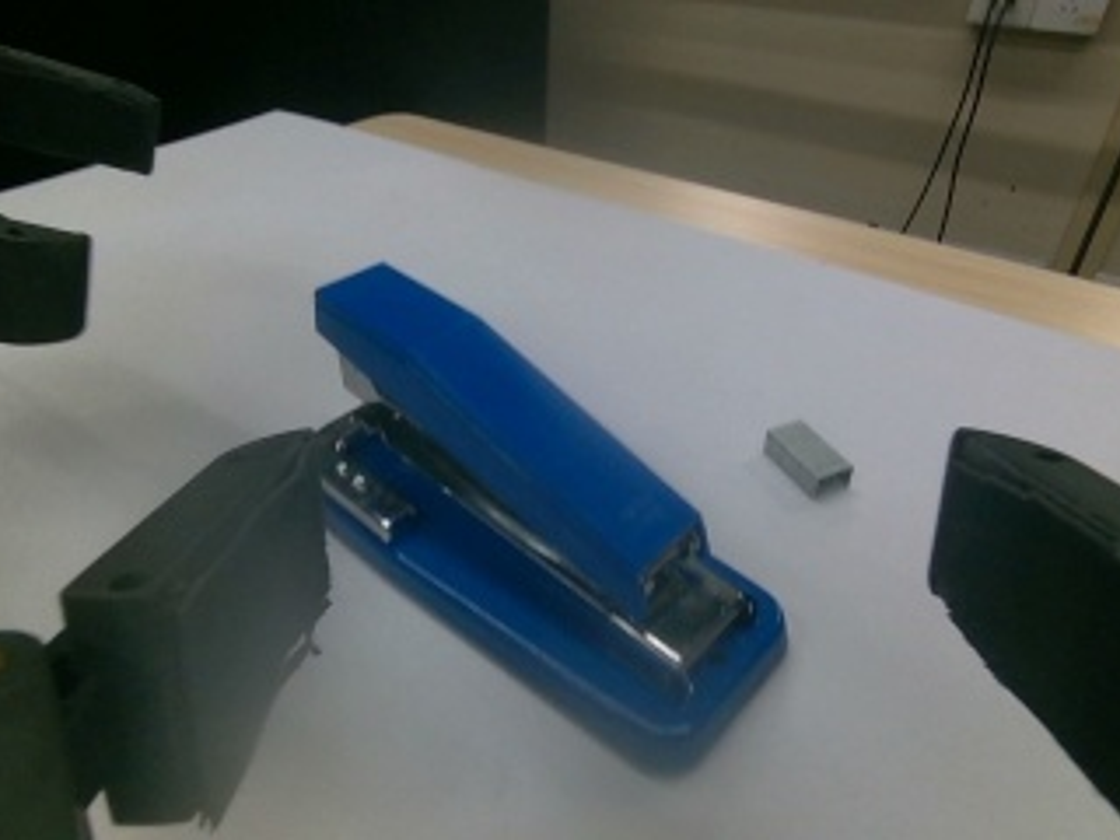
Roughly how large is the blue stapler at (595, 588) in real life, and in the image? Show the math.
Real span ≈ 12.9 cm
Endpoints: (344, 370), (735, 709)
Span in pixels = √((735 - 344)² + (709 - 370)²) = 517 px
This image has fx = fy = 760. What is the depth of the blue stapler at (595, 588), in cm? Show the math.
Depth = focal length · real span / span in pixels = 760 · 12.9 / 517 = 19.0 cm
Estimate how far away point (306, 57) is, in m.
0.89
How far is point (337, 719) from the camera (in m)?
0.16
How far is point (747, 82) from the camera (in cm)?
133.8
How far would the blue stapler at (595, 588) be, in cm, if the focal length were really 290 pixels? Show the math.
Depth = focal length · real span / span in pixels = 290 · 12.9 / 517 = 7.2 cm
